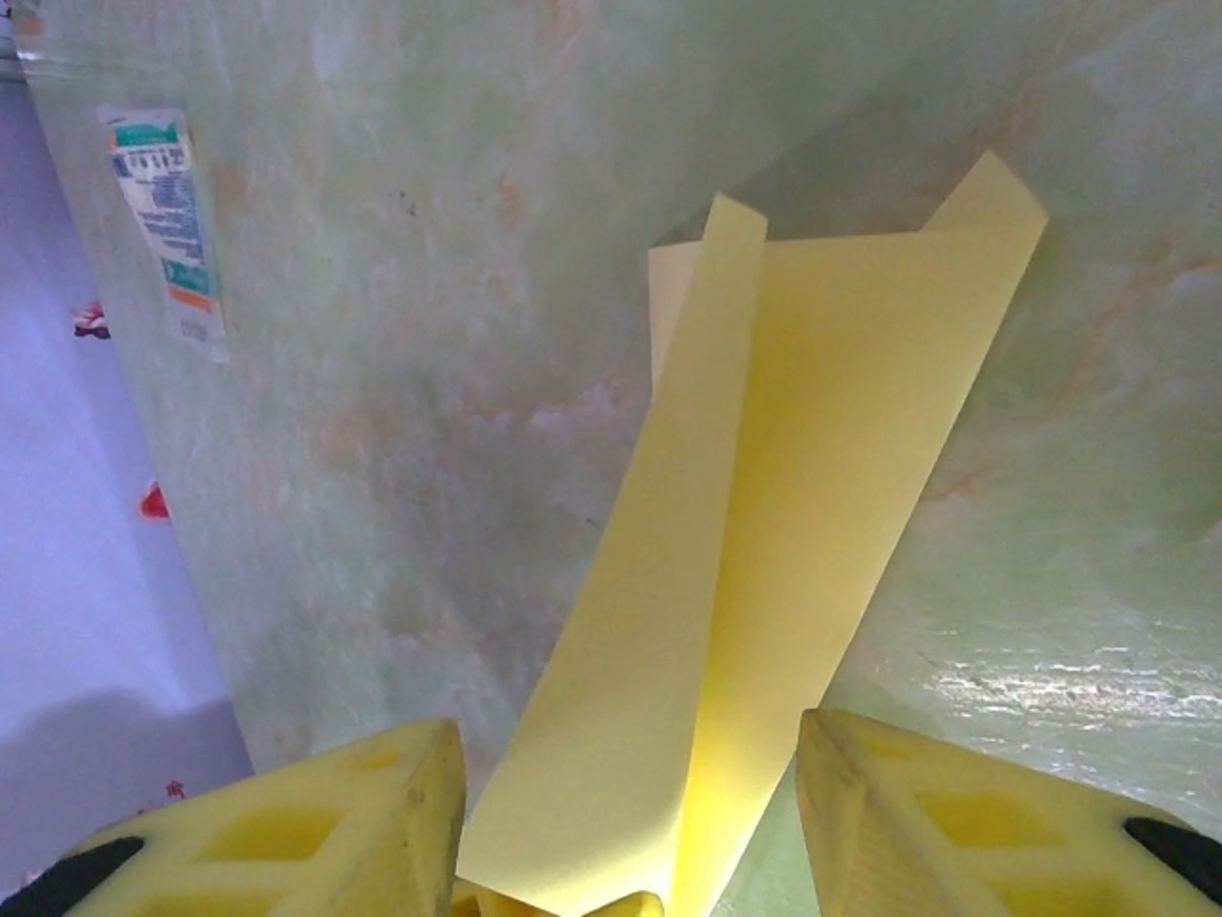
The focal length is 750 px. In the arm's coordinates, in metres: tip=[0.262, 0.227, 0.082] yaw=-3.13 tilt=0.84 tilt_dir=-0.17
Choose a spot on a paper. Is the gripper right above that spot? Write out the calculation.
Paper: pixel (783, 463)
Where the gripper would land: (904, 576)
Error right in the image ≈ -0.020 m
Error up in the image ≈ 0.020 m
Image right, in the arm's axes = (cos(yaw), sin(yaw)) = (cos(-3.13), sin(-3.13)) = (-1.000, -0.012)
Image up, in the arm's axes = (-sin(yaw), cos(yaw)) = (0.012, -1.000)
Move = error right · image right + error up · image up = -0.020 · (-1.000, -0.012) + 0.020 · (0.012, -1.000) = (0.020, -0.020) m
Target = tip + move = (0.262, 0.227) + (0.020, -0.020) = (0.282, 0.207) m
Distance to move = √(0.020² + (-0.020)²) = 0.028 m
Lined up (within 0.02 m)? 0.028 ≥ 0.02, so no
